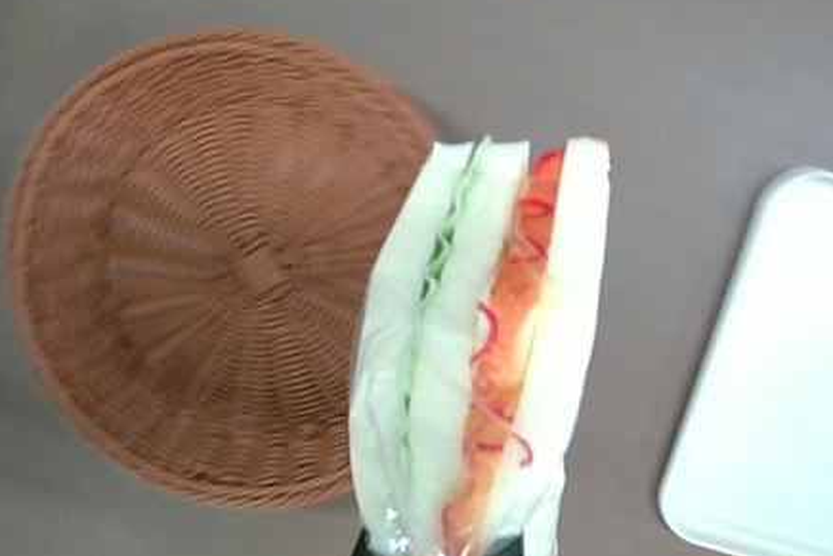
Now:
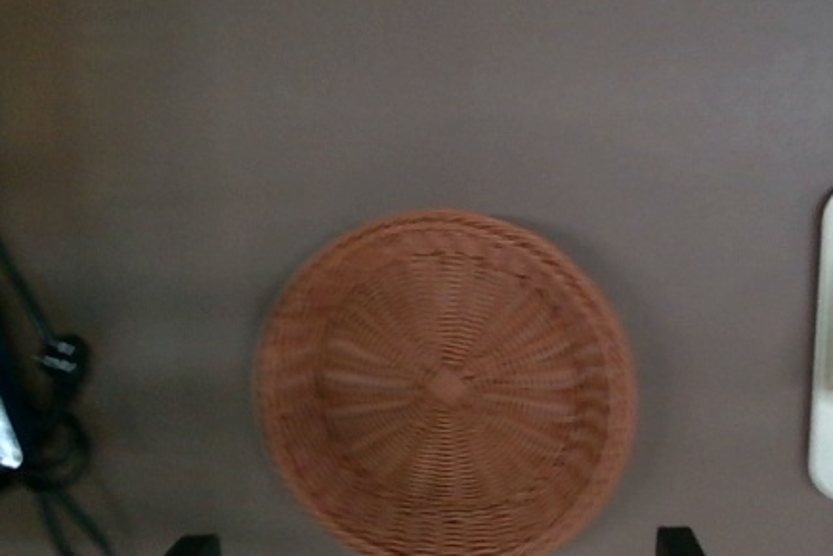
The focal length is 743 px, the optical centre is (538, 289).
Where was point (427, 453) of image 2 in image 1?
[214, 345]
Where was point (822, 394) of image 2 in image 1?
[697, 412]
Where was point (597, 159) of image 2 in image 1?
[518, 53]
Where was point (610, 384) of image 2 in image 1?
hidden
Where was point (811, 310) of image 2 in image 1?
[713, 310]
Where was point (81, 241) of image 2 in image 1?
out of view
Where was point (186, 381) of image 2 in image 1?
out of view
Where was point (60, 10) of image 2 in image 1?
out of view
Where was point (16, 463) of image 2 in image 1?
out of view
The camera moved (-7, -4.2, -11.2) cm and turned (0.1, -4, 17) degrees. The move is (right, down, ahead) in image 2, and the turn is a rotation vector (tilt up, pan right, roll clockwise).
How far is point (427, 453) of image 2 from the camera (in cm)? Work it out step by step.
In image 1: (214, 345)
Lens distortion: small
With the camera's turn undone = (214, 345) rotated by (-0.1, 4, -17) degrees = (303, 427)
Parallax in x = 303 - 427 = -124 px
Pixels from centre = 303 - 538 = -235 px
Depth = (focal length * move right - pixels from centre * move ahead) / parallax = (743 * (-7) - (-235) * (-11.2)) / (-124) = (-5201 - 2632) / (-124) = -7833 / (-124) = 63.2 cm
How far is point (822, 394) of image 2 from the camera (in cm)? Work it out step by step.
In image 1: (697, 412)
Lens distortion: small
With the camera's turn undone = (697, 412) rotated by (-0.1, 4, -17) degrees = (781, 355)
Parallax in x = 781 - 822 = -41 px
Pixels from centre = 781 - 538 = 243 px
Depth = (focal length * move right - pixels from centre * move ahead) / parallax = (743 * (-7) - 243 * (-11.2)) / (-41) = (-5201 - (-2721.6)) / (-41) = -2479.4 / (-41) = 60.5 cm
